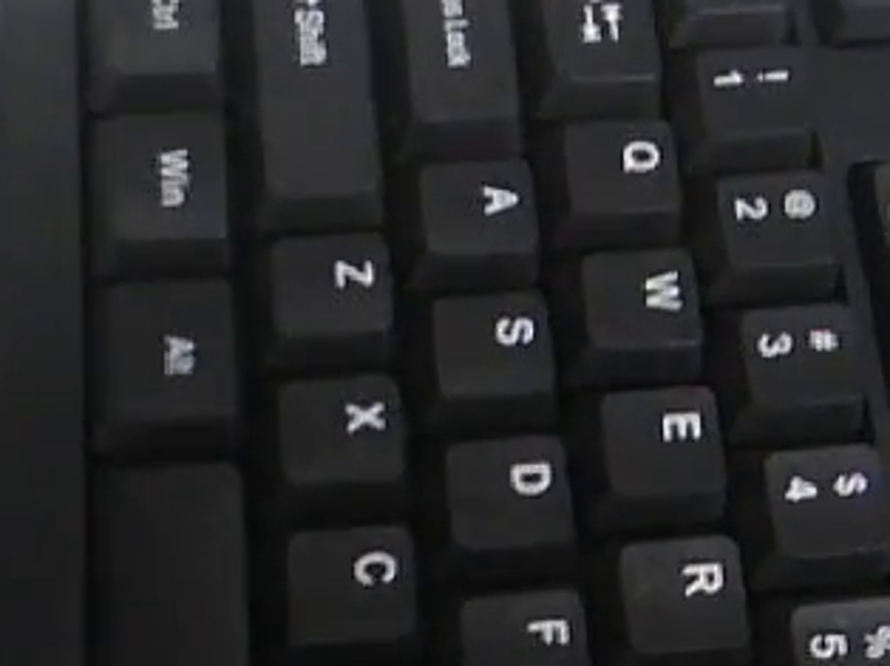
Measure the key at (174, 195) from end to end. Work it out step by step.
True size ≈ 1.7 cm
Edge pixels: (92, 199), (228, 194)
Apparent size = sqrt((228 - 92)^2 + (199 - 194)^2) = 136 px
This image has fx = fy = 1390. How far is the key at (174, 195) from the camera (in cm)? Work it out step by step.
Distance = focal length * true size / apparent size = 1390 * 1.7 / 136 = 17.4 cm
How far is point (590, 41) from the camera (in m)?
0.185
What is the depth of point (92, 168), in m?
0.179
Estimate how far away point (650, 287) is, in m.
0.174
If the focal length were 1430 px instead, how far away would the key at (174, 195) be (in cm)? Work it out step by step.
Distance = focal length * true size / apparent size = 1430 * 1.7 / 136 = 17.9 cm
